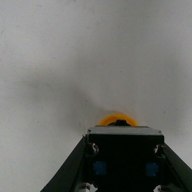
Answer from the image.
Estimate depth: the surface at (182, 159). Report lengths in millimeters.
around 149 millimeters
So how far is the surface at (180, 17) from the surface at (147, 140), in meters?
around 0.125 meters
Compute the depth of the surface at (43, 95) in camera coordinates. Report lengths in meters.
around 0.159 meters
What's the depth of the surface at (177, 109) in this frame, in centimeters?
around 15.0 centimeters
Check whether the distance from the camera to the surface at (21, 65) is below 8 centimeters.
no
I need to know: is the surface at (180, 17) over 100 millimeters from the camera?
yes
